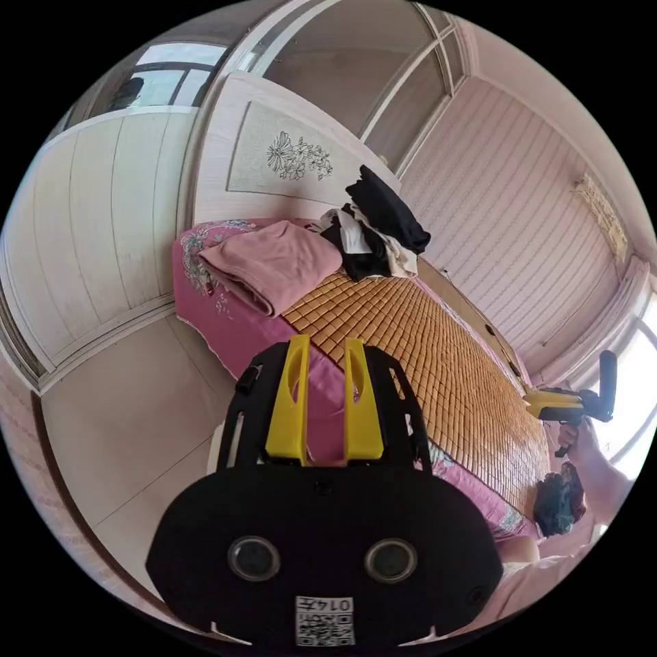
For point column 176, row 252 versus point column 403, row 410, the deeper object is point column 176, row 252.
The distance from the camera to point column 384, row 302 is 64.1 centimeters.
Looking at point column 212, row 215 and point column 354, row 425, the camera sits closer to point column 354, row 425.
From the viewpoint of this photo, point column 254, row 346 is 41.6 centimeters away.
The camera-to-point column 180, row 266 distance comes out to 41.5 centimeters.
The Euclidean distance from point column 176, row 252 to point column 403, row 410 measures 61.5 centimeters.
